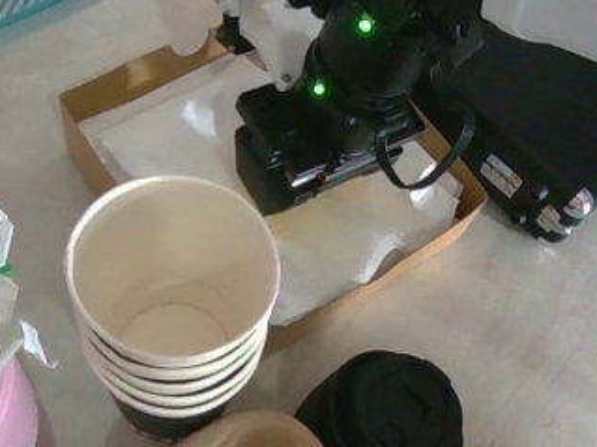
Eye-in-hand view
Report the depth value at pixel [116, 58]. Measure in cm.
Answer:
59.4 centimeters
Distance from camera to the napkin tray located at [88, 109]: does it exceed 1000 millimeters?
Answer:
no
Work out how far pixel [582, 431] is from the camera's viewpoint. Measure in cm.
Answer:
49.1 centimeters
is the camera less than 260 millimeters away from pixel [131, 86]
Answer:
no
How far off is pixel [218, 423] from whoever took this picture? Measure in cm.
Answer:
38.1 centimeters
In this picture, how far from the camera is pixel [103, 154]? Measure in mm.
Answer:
503 millimeters
